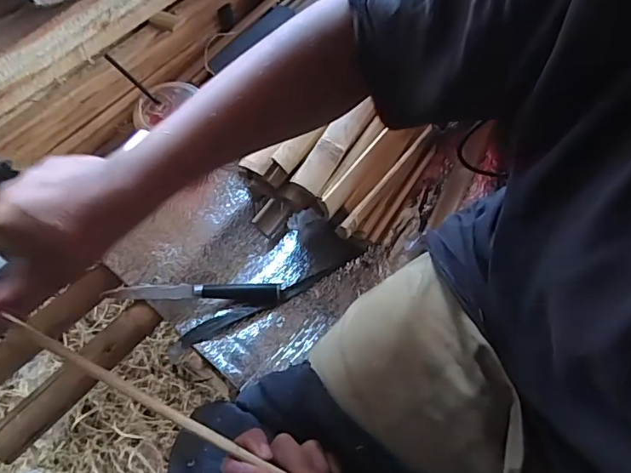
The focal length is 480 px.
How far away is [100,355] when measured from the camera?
582 millimetres

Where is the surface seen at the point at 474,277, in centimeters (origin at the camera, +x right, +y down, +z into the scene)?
(14.4, 3.7, 44.1)

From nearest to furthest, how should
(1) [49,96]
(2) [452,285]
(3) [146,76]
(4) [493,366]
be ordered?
(4) [493,366], (2) [452,285], (1) [49,96], (3) [146,76]

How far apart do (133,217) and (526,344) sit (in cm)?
31.0

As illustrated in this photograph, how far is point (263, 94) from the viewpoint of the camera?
0.376 m

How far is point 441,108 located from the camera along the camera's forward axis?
35.7 centimetres

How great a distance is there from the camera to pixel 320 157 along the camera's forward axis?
535mm

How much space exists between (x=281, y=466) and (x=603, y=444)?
0.224 meters

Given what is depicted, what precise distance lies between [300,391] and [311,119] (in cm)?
24.3

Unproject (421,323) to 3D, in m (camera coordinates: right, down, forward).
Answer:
(0.094, 0.077, 0.428)

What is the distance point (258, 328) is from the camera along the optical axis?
59.0cm

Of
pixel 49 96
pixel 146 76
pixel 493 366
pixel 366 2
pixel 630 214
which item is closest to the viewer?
pixel 630 214

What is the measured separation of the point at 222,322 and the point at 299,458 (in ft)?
0.777

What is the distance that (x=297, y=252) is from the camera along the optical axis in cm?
63.8

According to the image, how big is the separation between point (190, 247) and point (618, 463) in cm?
50.4

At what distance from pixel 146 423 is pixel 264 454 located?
0.726 meters

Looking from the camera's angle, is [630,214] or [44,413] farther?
[44,413]

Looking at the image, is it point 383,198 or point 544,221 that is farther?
point 383,198

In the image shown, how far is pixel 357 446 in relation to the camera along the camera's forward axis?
394 millimetres

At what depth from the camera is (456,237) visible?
487mm

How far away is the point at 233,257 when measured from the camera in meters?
0.651

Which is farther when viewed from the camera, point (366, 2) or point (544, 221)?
point (366, 2)

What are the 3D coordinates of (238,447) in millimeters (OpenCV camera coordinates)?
(-60, 164, 374)
